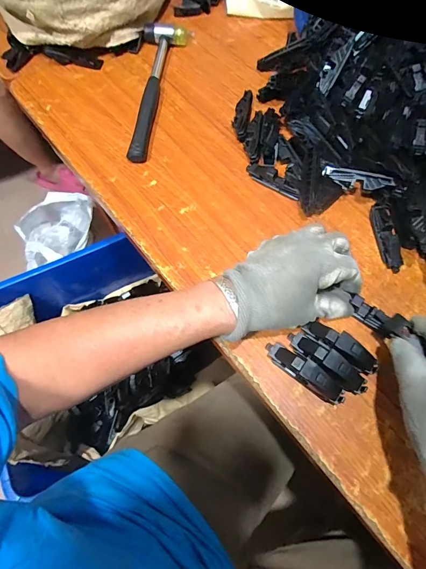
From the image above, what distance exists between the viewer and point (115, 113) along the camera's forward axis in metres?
0.464

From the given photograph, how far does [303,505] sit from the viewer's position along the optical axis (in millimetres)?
771

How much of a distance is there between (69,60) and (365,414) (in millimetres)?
590

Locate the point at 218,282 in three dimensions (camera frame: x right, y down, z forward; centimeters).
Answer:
(0.5, -0.2, 31.7)

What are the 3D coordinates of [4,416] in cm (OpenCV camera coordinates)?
(-15.1, 9.5, 25.0)

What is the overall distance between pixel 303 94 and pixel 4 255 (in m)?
1.109

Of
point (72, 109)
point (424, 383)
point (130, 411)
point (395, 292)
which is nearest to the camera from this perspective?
point (424, 383)

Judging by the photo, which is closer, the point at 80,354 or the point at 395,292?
the point at 80,354

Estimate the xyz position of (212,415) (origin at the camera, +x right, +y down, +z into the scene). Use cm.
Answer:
(-0.1, 15.9, 42.0)

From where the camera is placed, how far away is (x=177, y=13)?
0.544m

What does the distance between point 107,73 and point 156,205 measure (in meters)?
0.243

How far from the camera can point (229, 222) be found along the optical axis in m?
0.404

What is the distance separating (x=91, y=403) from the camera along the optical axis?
2.515 feet

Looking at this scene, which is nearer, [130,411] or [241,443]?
[241,443]

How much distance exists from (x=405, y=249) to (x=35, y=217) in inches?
36.51

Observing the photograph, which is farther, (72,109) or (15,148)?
(15,148)

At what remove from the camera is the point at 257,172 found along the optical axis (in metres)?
0.421

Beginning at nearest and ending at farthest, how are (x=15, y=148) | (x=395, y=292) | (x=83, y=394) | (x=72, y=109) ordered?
1. (x=83, y=394)
2. (x=395, y=292)
3. (x=72, y=109)
4. (x=15, y=148)

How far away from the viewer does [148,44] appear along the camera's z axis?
1.697 feet

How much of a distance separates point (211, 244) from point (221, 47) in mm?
330

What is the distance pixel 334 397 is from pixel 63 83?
0.530 meters

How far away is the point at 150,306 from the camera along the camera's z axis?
1.012ft

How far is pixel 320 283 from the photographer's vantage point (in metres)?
0.307
